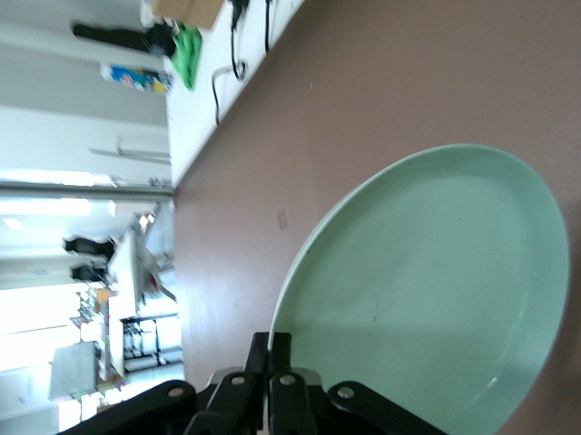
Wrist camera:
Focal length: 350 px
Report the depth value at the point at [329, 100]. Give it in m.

0.435

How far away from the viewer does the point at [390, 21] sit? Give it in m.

0.350

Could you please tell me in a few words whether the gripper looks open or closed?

It looks closed.

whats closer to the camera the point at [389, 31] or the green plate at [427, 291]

green plate at [427, 291]

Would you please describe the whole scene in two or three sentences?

A pale green, round dish sits on a plain brown surface, with black gripper parts visible at the bottom edge of the photo. The view is turned on its side, and a bright room with furniture shows in the background. Near the top, some dark cables and a bright green item rest on a white surface.

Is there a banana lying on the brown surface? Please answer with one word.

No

